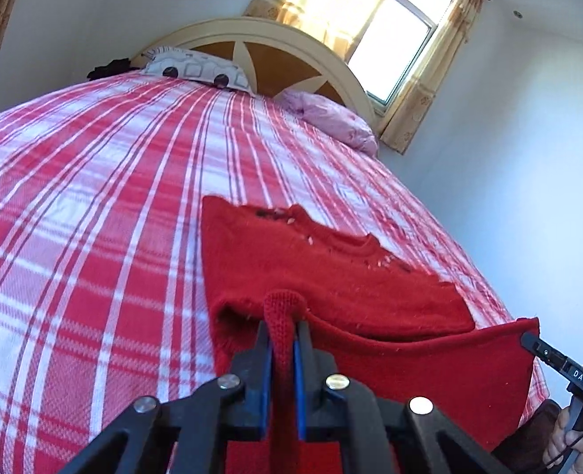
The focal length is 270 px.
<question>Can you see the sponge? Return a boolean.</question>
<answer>False</answer>
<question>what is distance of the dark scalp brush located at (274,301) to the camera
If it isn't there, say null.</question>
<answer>null</answer>
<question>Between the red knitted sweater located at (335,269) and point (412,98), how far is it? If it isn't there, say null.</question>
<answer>200.7 cm.</answer>
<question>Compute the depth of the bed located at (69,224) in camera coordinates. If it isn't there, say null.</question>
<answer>18.9 cm.</answer>
